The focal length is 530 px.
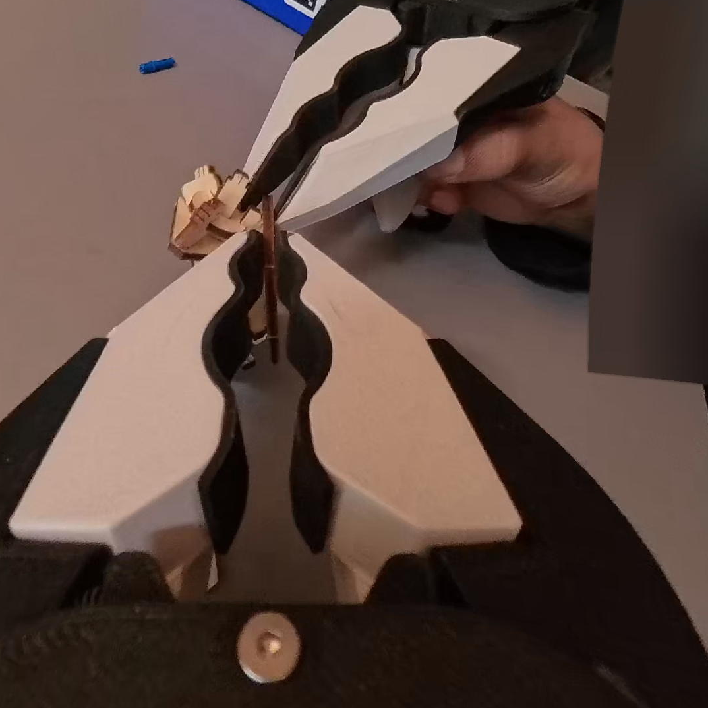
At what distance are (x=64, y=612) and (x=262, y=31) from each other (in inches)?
15.67

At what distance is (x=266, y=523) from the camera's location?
7.07 inches

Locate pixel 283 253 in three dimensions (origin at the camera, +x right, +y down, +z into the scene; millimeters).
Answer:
(-17, -24, 121)

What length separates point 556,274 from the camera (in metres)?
0.299

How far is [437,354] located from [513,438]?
1.9 cm

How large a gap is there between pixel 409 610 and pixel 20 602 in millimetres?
41

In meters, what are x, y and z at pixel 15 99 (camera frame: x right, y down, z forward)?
(-0.169, -0.128, 0.230)

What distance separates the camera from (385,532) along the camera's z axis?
0.233ft

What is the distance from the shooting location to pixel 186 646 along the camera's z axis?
52mm

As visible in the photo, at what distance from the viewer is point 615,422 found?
0.271 metres

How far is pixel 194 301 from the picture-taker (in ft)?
0.326

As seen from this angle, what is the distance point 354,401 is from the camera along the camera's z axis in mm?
84

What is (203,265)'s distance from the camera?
0.355 ft

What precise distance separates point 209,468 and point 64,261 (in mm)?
167

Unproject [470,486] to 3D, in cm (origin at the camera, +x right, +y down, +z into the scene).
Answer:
(1.4, 1.6, 7.5)

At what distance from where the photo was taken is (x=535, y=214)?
26.3 cm
